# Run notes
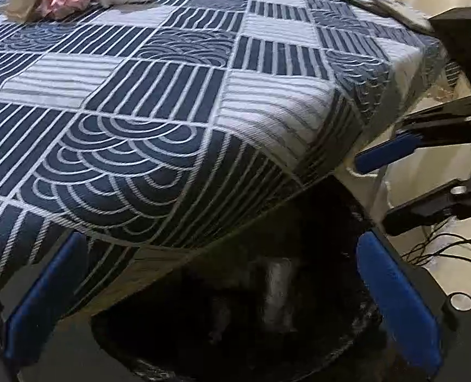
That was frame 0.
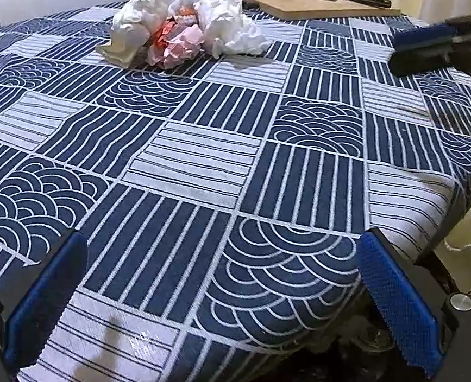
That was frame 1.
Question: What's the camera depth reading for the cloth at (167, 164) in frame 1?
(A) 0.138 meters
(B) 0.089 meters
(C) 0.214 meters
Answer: C

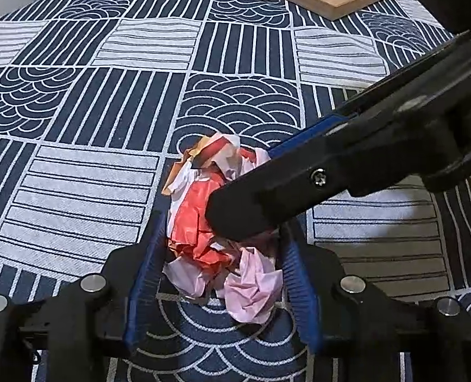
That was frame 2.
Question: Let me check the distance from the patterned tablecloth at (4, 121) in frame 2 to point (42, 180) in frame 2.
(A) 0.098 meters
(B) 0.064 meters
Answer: B

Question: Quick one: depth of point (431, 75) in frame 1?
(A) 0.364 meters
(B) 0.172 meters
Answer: A

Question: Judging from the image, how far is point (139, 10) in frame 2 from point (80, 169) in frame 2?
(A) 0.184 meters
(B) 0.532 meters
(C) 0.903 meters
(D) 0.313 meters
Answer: A

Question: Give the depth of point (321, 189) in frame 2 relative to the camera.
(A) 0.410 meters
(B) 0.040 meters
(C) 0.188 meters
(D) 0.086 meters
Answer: D

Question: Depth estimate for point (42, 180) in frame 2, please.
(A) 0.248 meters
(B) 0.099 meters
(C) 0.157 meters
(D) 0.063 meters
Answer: C

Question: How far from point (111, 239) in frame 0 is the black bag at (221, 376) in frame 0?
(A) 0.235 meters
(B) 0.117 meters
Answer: B

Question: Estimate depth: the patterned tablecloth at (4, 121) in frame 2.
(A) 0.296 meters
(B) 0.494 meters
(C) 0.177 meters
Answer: C

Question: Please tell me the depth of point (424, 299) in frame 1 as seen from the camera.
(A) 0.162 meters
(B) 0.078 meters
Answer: B

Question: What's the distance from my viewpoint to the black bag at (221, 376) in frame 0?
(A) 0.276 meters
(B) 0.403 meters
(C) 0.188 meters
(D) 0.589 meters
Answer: C

